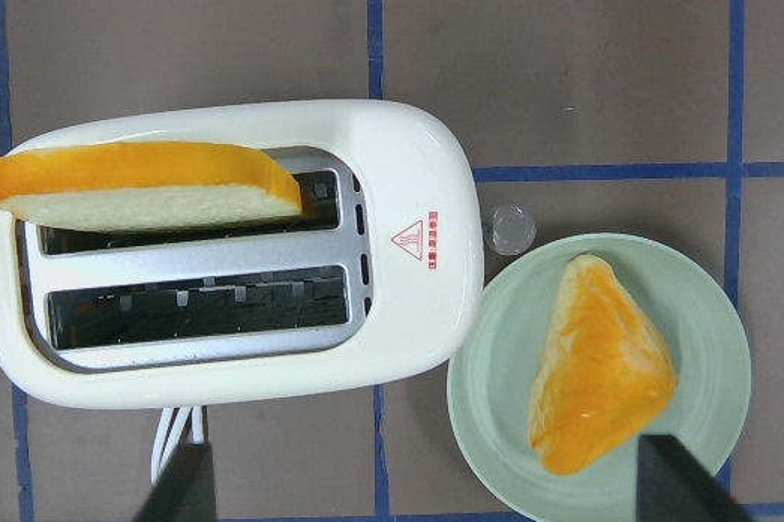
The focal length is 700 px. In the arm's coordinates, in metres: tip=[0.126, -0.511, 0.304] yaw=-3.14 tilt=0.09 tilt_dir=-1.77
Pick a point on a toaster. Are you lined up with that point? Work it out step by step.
Toaster: pixel (351, 294)
Where the gripper would land: (392, 328)
Gap right in the image ≈ -0.017 m
Gap up in the image ≈ 0.015 m
Image right, in the arm's axes = (cos(yaw), sin(yaw)) = (cos(-3.14), sin(-3.14)) = (-1.000, -0.002)
Image up, in the arm's axes = (-sin(yaw), cos(yaw)) = (0.002, -1.000)
Move = gap right × image right + gap up × image up = -0.017 × (-1.000, -0.002) + 0.015 × (0.002, -1.000) = (0.017, -0.015) m
Target = tip + move = (0.126, -0.511) + (0.017, -0.015) = (0.143, -0.526) m
Distance to move = √(0.017² + (-0.015)²) = 0.023 m
Lined up (within 0.02 m)? 0.023 ≥ 0.02, so no
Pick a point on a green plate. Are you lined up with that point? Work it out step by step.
Green plate: pixel (493, 369)
Where the gripper would land: (392, 328)
Gap right in the image ≈ 0.075 m
Gap up in the image ≈ -0.063 m
Image right, in the arm's axes = (cos(yaw), sin(yaw)) = (cos(-3.14), sin(-3.14)) = (-1.000, -0.002)
Image up, in the arm's axes = (-sin(yaw), cos(yaw)) = (0.002, -1.000)
Move = gap right × image right + gap up × image up = 0.075 × (-1.000, -0.002) + (-0.063) × (0.002, -1.000) = (-0.075, 0.063) m
Target = tip + move = (0.126, -0.511) + (-0.075, 0.063) = (0.051, -0.448) m
Distance to move = √((-0.075)² + 0.063²) = 0.098 m
Lined up (within 0.02 m)? 0.098 ≥ 0.02, so no
